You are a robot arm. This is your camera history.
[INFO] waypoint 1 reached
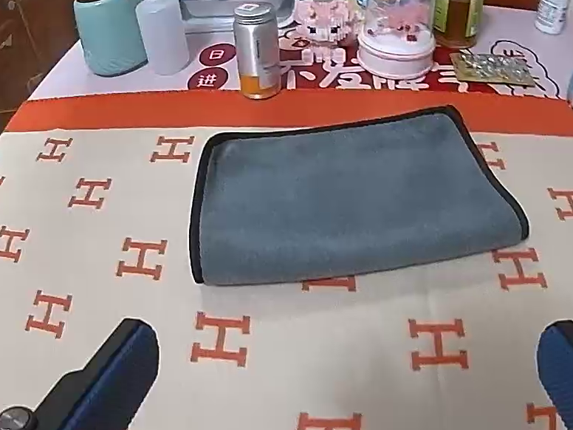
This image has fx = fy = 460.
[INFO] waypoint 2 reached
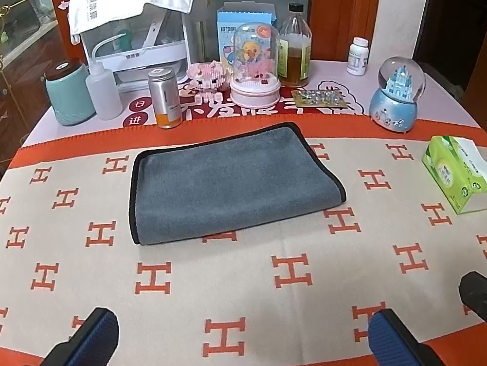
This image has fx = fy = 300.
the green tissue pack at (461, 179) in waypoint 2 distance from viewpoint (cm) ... 38.3
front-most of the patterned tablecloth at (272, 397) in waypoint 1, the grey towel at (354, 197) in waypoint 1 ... patterned tablecloth
